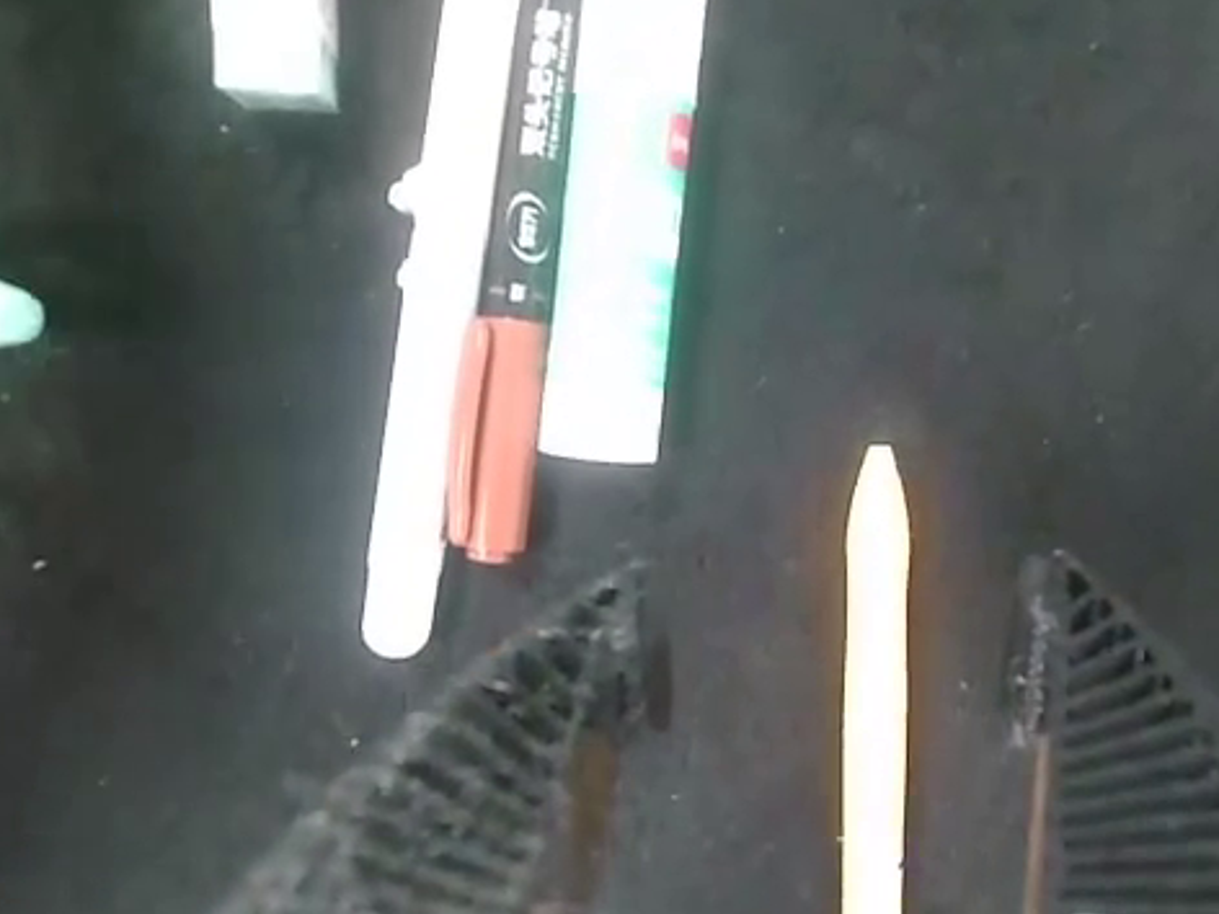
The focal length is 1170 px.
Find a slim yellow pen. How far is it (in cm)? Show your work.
Location: (876, 700)
Edge pixels: (840, 763), (907, 764)
Size in the image = √((907 - 840)² + (764 - 763)²) = 67 px
True size ≈ 1.2 cm
Distance = focal length · true size / size in the image = 1170 · 1.2 / 67 = 21.0 cm
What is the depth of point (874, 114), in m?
0.207
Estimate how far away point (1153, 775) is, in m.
0.098
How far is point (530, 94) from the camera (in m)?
0.190
